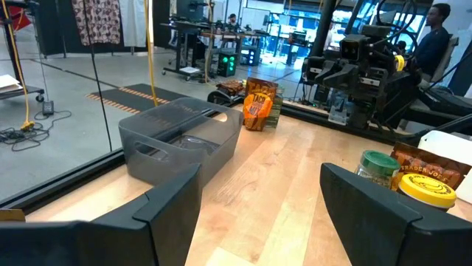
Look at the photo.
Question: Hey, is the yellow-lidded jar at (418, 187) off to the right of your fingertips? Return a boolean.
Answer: true

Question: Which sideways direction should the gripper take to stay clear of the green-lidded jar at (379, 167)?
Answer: left

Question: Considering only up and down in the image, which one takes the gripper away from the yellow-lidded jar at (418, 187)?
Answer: up

